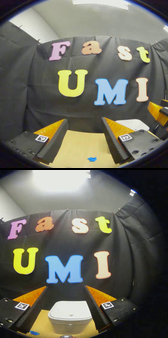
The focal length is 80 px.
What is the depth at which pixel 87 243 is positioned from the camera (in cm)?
74.5

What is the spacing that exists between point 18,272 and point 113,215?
1593 mm

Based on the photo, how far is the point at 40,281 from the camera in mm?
547

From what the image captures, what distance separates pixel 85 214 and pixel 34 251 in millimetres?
834

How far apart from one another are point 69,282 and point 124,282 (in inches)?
25.08

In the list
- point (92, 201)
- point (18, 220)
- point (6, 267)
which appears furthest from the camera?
point (92, 201)

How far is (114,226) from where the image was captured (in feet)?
2.99

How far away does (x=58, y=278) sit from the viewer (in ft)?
1.97

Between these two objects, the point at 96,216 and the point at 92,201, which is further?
the point at 92,201

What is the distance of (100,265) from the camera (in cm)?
71.5

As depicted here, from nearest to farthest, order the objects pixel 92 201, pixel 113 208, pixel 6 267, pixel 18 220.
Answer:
pixel 6 267 < pixel 18 220 < pixel 92 201 < pixel 113 208

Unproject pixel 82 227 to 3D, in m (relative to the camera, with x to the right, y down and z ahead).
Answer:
(-0.008, -0.340, 0.792)

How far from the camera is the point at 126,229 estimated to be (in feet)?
3.06

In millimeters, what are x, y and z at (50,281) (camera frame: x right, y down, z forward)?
(-290, 281, 571)

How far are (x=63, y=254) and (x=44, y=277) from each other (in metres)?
0.30

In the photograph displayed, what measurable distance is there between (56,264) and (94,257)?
36.8cm

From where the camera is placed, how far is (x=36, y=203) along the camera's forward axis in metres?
1.09

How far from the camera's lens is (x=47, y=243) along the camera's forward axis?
65.2 cm

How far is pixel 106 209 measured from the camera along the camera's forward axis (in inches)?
62.96

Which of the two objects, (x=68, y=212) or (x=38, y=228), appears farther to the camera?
(x=68, y=212)

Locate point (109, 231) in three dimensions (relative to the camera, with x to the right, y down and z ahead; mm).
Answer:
(331, -305, 855)

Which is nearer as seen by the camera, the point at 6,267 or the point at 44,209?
the point at 6,267

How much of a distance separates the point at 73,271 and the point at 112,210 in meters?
2.06
